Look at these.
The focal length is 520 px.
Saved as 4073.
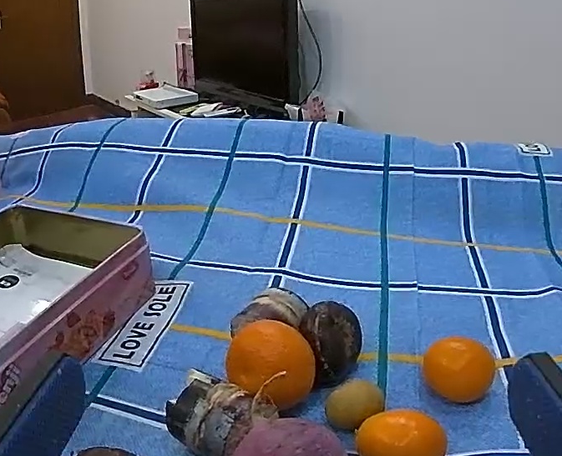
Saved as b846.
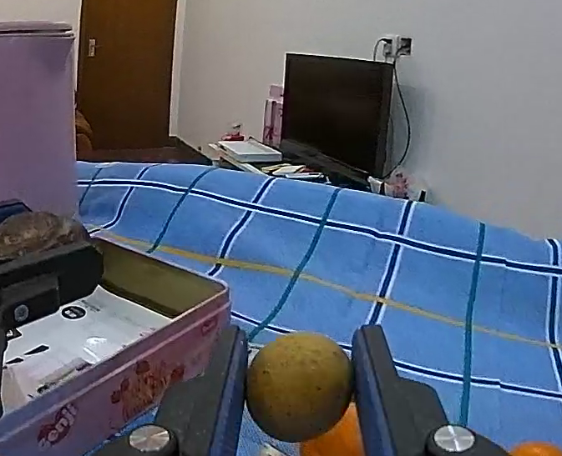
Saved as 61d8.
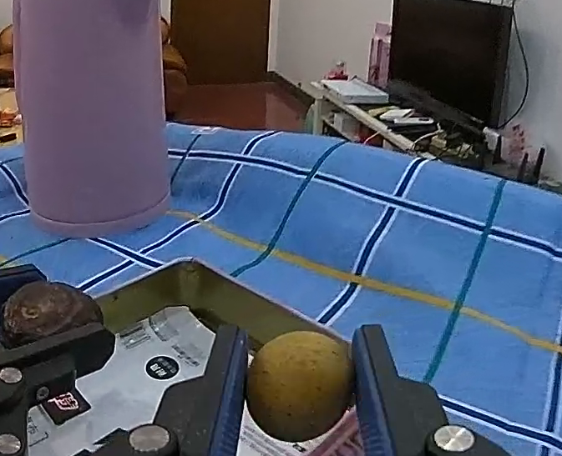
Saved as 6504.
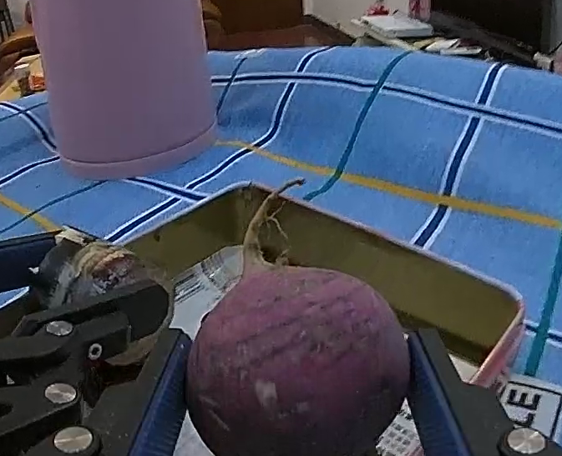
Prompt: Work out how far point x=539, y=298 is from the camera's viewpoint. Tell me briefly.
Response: Roughly 22.5 centimetres from the viewpoint.

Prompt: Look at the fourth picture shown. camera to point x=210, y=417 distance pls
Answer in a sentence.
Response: Point x=210, y=417 sits about 9.7 centimetres away.

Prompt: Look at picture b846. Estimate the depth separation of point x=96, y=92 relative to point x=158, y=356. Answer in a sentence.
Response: The gap is 387.5 centimetres.

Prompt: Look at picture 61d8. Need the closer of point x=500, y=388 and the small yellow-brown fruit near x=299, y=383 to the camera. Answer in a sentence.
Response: The small yellow-brown fruit near x=299, y=383 is nearer.

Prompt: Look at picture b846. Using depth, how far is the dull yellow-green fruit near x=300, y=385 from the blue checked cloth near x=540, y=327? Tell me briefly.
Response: Just about 36.2 centimetres.

